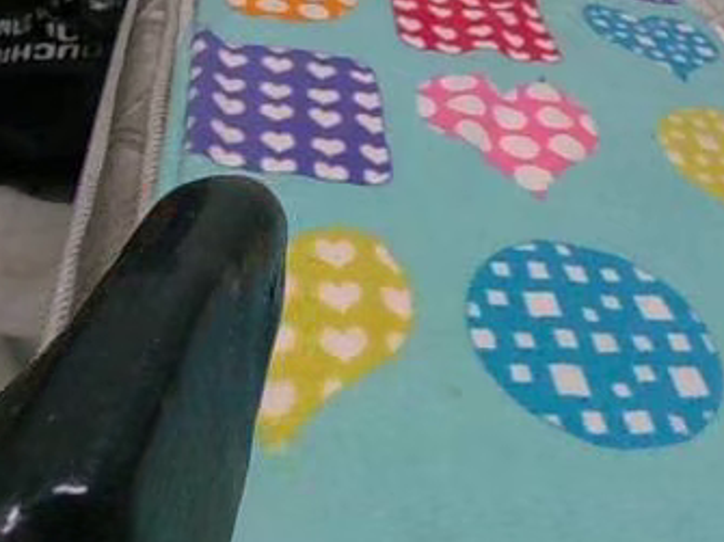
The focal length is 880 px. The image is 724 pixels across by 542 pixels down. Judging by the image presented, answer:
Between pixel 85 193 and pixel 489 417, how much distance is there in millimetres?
271

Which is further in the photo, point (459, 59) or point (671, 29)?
point (671, 29)

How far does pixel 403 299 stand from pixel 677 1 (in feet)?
1.827

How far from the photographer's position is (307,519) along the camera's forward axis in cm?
32.6

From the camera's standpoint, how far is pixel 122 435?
2.47 inches

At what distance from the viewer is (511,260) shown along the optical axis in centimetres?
46.0

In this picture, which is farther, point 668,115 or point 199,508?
point 668,115

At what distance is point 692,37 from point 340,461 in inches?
22.75

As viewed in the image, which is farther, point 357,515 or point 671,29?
point 671,29

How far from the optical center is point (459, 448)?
362 millimetres

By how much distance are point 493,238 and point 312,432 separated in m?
0.167

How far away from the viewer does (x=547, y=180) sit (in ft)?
1.720

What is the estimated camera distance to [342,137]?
1.672 feet

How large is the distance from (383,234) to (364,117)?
10.8 centimetres

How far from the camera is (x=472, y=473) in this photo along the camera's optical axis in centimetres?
35.4

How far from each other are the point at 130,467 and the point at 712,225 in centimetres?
51.8

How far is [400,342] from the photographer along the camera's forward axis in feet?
1.311

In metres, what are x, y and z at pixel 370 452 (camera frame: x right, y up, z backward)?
(0.004, -0.070, -0.352)

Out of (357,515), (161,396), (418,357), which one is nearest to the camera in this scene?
(161,396)

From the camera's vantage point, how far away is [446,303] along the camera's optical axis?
424 mm

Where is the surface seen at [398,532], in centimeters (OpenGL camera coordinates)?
(1.4, -9.4, -32.9)

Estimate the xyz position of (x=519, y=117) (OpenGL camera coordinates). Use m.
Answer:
(0.105, 0.102, -0.573)

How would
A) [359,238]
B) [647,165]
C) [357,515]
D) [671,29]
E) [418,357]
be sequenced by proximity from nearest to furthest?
[357,515] → [418,357] → [359,238] → [647,165] → [671,29]
